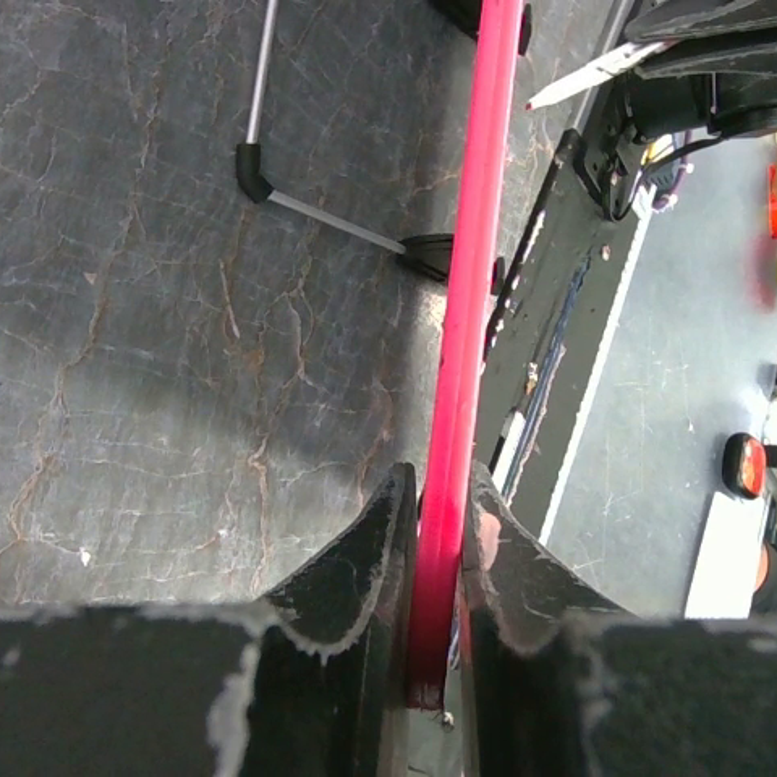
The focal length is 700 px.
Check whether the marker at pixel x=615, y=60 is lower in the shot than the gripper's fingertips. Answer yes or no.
No.

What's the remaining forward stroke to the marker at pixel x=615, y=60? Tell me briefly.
0.225 m along the approach axis.

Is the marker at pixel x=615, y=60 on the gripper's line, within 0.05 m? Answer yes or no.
no

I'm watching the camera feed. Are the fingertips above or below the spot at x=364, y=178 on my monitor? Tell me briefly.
The fingertips appear below the spot at x=364, y=178 in the camera image.

